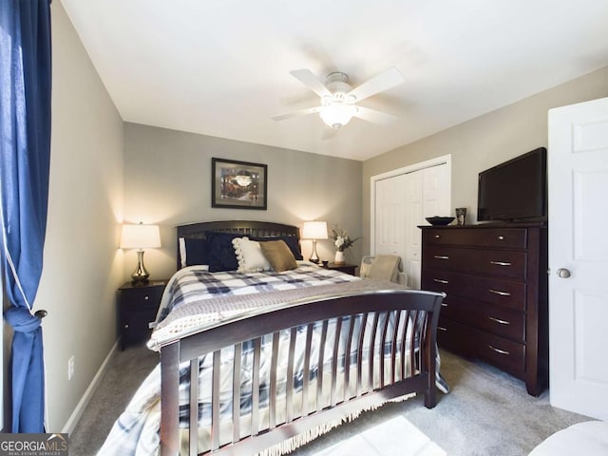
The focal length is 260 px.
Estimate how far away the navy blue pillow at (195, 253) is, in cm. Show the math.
Opposite edges: (195, 237), (195, 265)
True size ≈ 32.3 cm
Size in pixels = 265 - 237 = 28 px
Distance = focal length * true size / size in pixels = 260 * 32.3 / 28 = 299.9 cm
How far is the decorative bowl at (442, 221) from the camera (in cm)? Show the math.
Opposite edges: (425, 218), (455, 218)
True size ≈ 32.5 cm
Size in pixels = 455 - 425 = 30 px
Distance = focal length * true size / size in pixels = 260 * 32.5 / 30 = 281.7 cm
